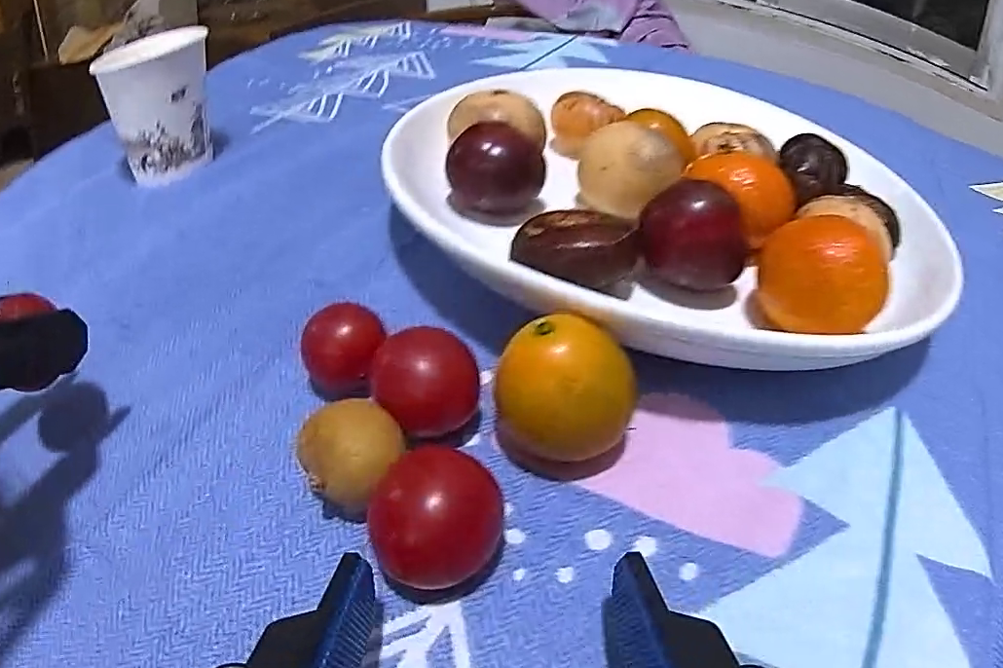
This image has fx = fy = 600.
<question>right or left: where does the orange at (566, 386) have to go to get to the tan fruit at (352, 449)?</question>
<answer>left</answer>
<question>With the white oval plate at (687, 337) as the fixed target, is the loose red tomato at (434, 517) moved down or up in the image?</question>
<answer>up</answer>
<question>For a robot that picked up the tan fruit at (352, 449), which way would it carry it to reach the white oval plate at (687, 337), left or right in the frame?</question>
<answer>right</answer>
